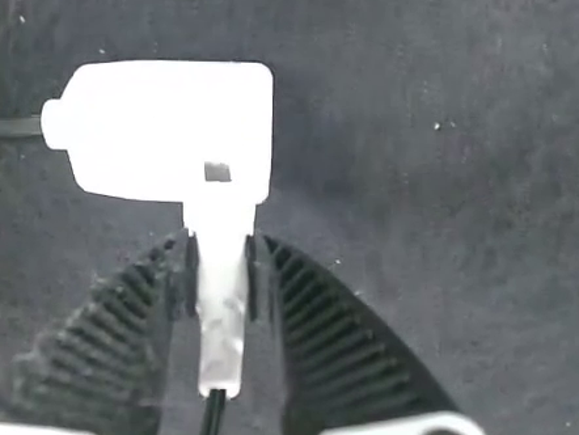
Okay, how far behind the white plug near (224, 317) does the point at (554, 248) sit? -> 1.3 inches
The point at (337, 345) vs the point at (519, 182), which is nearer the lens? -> The point at (337, 345)
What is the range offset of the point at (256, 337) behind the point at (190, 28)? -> 2.2 inches
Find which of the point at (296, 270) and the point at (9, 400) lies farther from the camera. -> The point at (296, 270)
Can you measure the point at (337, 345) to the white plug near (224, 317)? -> 1.5 inches
